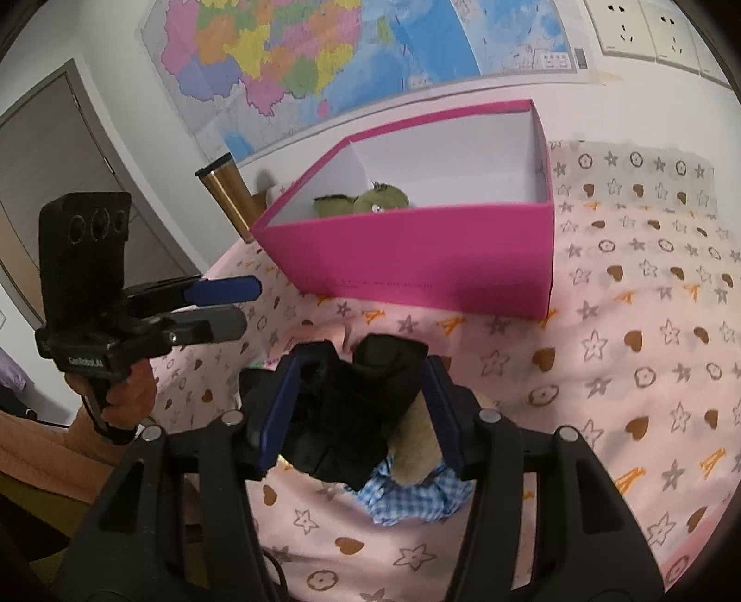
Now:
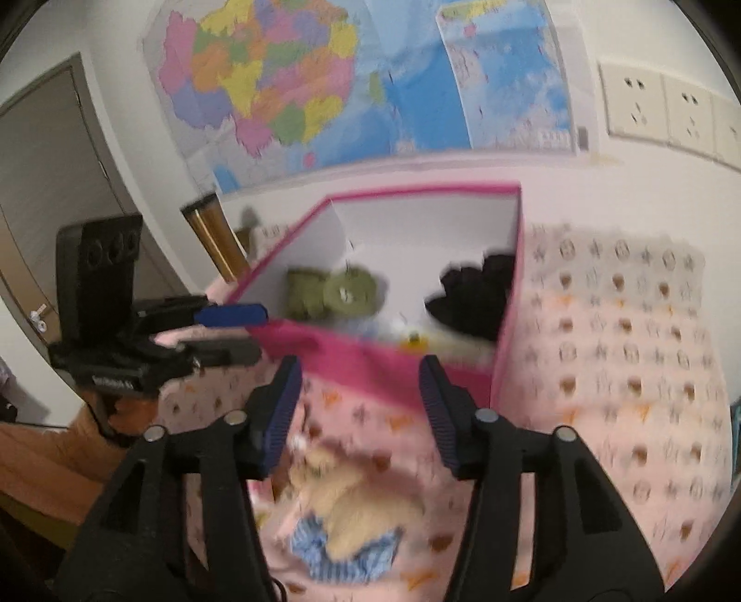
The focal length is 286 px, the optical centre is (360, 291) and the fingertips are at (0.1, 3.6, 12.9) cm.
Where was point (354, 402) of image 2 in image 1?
[399, 315]
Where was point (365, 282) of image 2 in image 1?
[395, 196]
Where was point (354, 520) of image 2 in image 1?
[419, 439]
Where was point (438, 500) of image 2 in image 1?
[513, 398]
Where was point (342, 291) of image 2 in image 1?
[372, 206]
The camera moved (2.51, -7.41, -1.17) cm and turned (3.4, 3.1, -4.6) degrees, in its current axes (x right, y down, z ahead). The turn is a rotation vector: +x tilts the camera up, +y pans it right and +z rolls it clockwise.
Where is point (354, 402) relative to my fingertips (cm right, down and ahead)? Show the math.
In image 1: (399, 315)
Lens distortion: too large to triangulate
Depth ≈ 27.5 cm
Right of the camera ≈ -0.7 cm
Down from the camera ≈ 11.3 cm
From the fingertips = (right, down, depth) - fingertips = (-0.7, 11.3, 27.5) - (0.1, 3.6, 12.9) = (-0.8, 7.7, 14.6) cm
Is that point where the fingertips would close? no
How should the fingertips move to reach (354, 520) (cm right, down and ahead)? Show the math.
In image 1: (419, 439)
Lens distortion: too large to triangulate
Depth ≈ 16.9 cm
Right of the camera ≈ -0.5 cm
Down from the camera ≈ 17.8 cm
From the fingertips = (right, down, depth) - fingertips = (-0.5, 17.8, 16.9) - (0.1, 3.6, 12.9) = (-0.6, 14.2, 4.0) cm
Is that point where the fingertips would close? no
